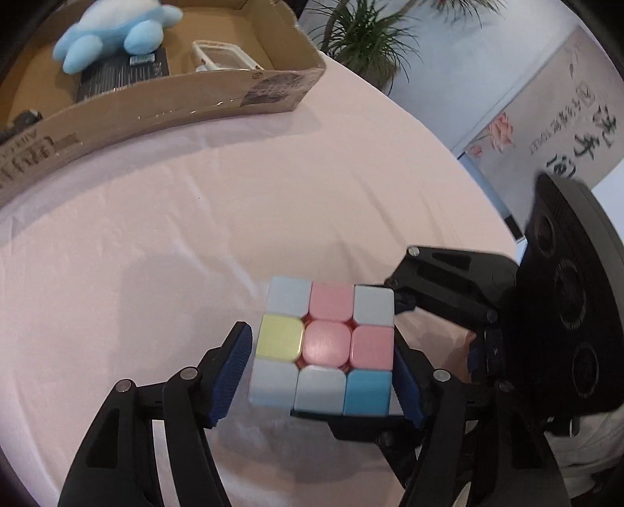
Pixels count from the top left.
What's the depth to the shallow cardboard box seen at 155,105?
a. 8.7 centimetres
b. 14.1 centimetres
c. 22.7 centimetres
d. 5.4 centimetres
b

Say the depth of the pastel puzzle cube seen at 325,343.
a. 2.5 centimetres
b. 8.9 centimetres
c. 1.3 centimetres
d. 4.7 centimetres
b

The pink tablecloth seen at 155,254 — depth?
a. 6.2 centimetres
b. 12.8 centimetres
b

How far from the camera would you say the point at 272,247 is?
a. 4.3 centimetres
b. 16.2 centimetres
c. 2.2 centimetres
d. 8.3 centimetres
b

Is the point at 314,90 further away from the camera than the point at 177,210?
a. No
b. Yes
b

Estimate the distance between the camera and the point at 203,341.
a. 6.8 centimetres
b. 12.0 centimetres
b

